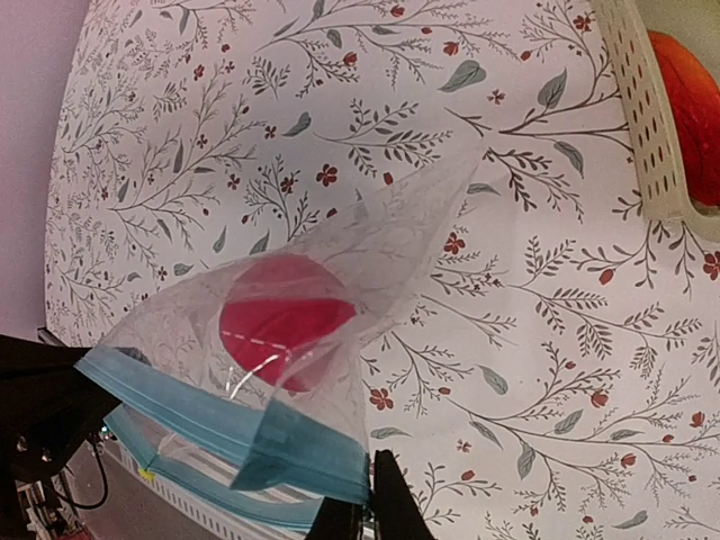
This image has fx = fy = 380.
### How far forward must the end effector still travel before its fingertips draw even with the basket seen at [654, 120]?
Around 9.5 cm forward.

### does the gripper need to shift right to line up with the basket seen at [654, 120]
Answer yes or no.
Yes.

